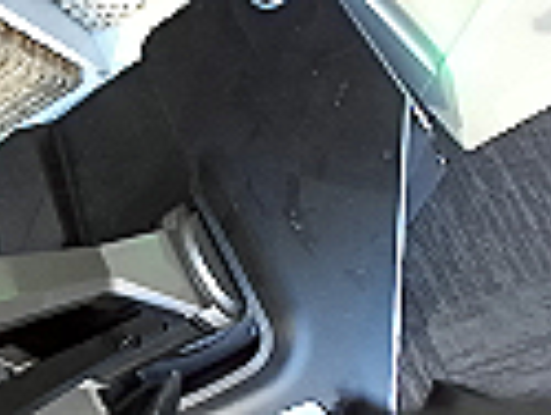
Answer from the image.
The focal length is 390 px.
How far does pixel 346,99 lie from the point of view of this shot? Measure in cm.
approx. 40.5 centimeters
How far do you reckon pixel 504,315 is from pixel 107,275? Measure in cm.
approx. 60.8 centimeters
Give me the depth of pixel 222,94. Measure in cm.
approx. 43.8 centimeters
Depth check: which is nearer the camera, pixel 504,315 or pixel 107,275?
pixel 107,275
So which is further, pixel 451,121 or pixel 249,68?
pixel 451,121
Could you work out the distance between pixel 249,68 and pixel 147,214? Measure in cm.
approx. 21.1 centimeters
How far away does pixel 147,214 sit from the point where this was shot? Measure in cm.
approx. 46.3 centimeters
